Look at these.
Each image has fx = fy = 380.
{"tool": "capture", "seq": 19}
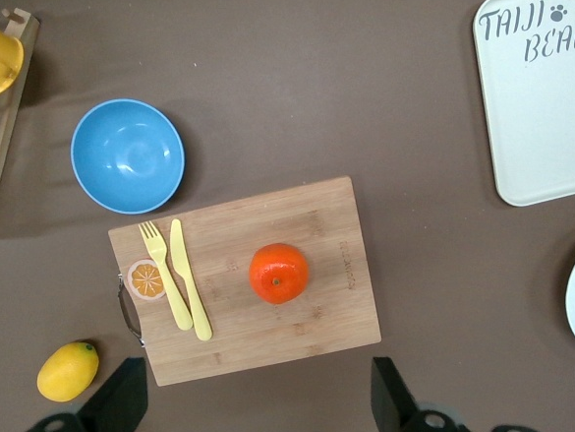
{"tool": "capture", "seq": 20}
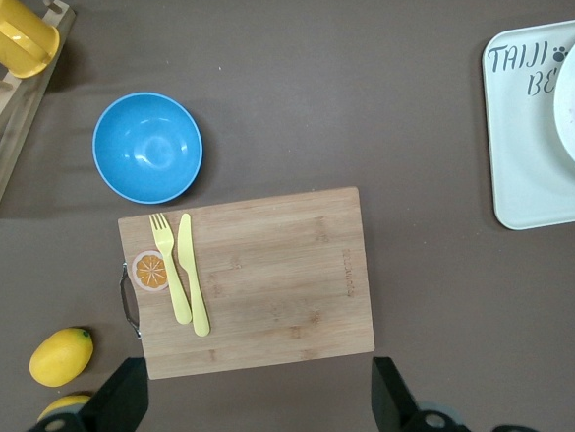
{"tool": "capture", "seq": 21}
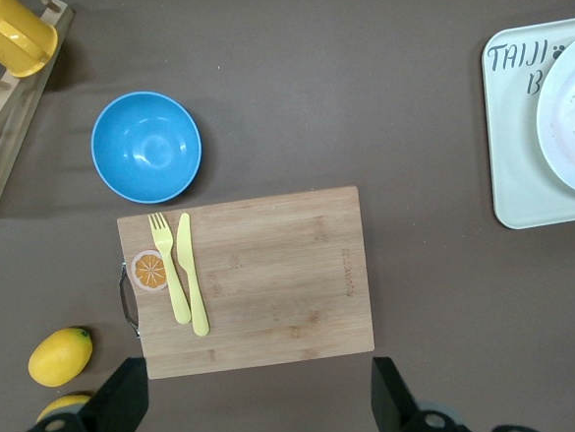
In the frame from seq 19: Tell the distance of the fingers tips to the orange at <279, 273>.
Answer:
29.1 centimeters.
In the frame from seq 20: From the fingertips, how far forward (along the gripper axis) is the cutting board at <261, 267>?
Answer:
36.0 centimeters.
